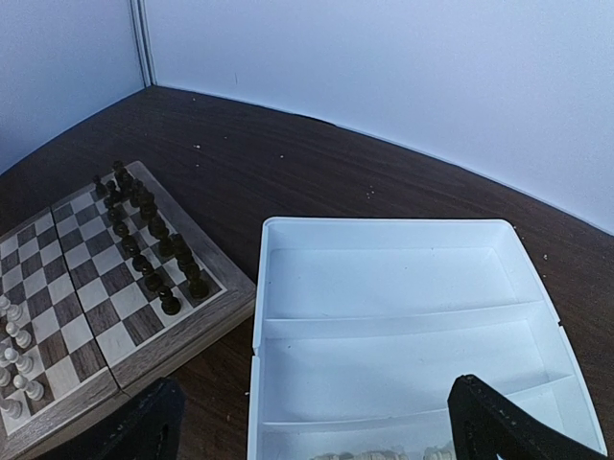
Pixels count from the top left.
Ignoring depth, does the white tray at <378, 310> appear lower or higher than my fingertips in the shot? Higher.
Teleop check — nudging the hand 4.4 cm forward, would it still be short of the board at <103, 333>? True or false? True.
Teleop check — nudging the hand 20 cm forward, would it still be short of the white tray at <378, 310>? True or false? False.
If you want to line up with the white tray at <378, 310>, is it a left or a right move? Right.
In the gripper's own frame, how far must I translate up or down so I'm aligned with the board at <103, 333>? Down: 84 mm.
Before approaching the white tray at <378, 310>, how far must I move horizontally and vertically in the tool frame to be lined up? Right: 58 mm, down: 96 mm.
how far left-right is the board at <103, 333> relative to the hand Left: 177 mm.
